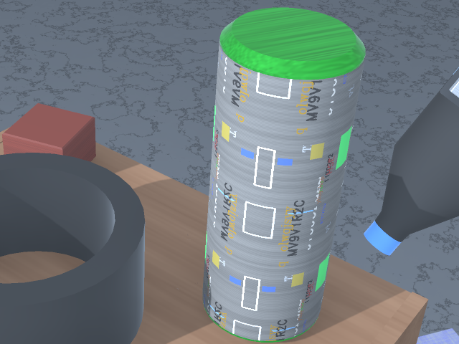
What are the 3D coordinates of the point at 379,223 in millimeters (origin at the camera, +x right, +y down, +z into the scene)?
(131, 45, 730)

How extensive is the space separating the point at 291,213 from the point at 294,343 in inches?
2.87

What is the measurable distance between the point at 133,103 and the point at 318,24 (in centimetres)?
251.9

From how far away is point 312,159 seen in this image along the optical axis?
30.1 cm

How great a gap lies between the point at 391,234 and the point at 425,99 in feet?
7.615

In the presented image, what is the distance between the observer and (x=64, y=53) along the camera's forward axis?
10.053 ft

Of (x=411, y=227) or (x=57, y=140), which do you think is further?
(x=411, y=227)

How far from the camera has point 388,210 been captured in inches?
28.39

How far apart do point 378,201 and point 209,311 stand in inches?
83.16

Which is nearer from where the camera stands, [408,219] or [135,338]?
[135,338]

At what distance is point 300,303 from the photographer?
343 millimetres

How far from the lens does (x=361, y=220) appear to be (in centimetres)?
234.2

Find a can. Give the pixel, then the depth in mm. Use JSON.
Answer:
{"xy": [277, 168], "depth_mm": 302}

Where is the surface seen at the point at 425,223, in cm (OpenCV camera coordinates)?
(16.8, 4.4, 71.2)

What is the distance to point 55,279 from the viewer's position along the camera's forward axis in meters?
0.310

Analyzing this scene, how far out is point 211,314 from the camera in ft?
1.178

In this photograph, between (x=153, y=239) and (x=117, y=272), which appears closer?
(x=117, y=272)

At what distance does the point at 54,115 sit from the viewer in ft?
1.470
